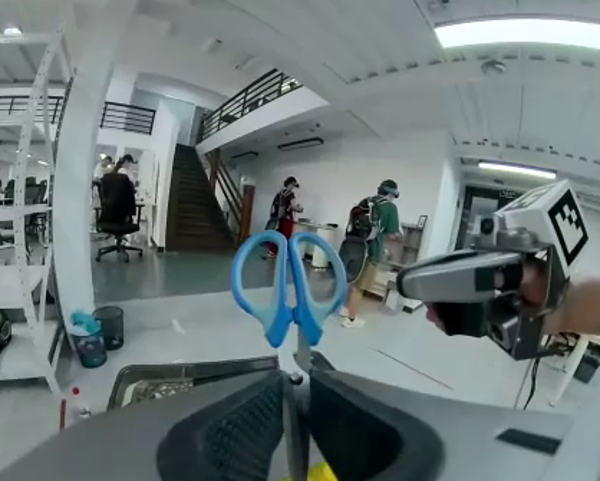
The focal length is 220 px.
Q1. Please report the distance between the lens and the spot at pixel (210, 198). I need it in m.
A1. 4.73 m

Q2. Where along the depth axis is the spot at pixel (418, 322), counting from the camera? I need it in m.
A2. 2.58 m

Q3. closest to cam between the spot at pixel (481, 161) and the spot at pixel (127, 104)?
A3. the spot at pixel (481, 161)

Q4. So how far away from us is the spot at pixel (132, 297) in this picture? I need it in m.
A4. 1.46 m

Q5. Which of the spot at pixel (231, 83) or the spot at pixel (228, 131) is the shorter distance from the camera?
A5. the spot at pixel (228, 131)

Q6. Compute the norm of the vector from the spot at pixel (228, 131) to the spot at pixel (481, 161). I need it in m.
A6. 4.86 m

